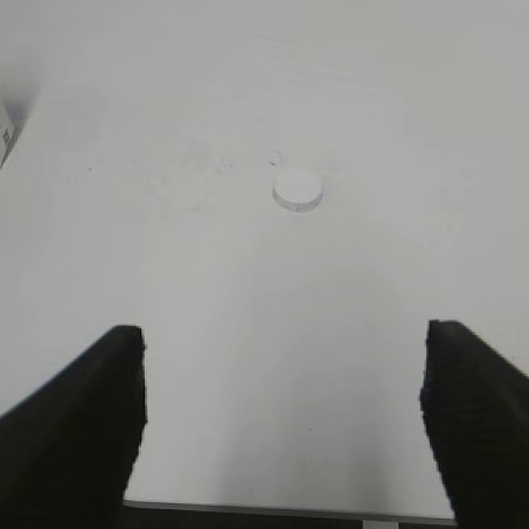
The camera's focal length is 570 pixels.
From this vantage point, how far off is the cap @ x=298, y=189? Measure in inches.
17.4in
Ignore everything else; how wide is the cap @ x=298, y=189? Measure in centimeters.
3.9cm
